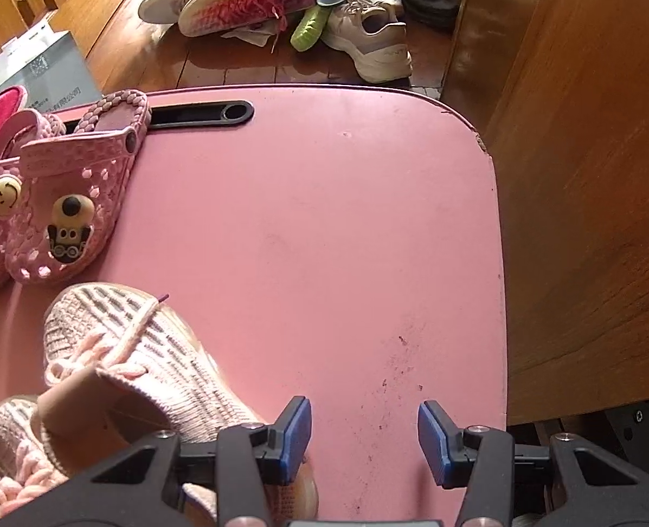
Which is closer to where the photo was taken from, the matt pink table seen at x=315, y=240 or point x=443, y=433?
point x=443, y=433
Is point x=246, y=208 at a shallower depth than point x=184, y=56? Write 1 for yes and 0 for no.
1
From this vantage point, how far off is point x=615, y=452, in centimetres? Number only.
16.3
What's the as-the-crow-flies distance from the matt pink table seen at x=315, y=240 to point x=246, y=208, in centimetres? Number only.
4.3
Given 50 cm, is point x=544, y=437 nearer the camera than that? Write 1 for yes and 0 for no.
1
